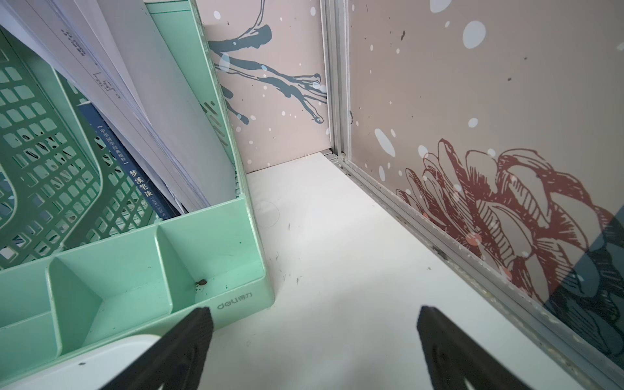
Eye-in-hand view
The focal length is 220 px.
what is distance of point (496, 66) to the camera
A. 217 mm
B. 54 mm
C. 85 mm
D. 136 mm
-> A.
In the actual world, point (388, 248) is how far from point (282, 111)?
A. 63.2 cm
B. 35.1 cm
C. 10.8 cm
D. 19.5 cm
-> B.
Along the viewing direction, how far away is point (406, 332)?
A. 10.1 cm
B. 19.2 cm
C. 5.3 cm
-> B.
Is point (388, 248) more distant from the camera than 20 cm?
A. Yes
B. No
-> A.
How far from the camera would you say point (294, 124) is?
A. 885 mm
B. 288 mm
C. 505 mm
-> C.
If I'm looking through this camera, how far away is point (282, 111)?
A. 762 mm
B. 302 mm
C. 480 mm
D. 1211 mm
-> C.
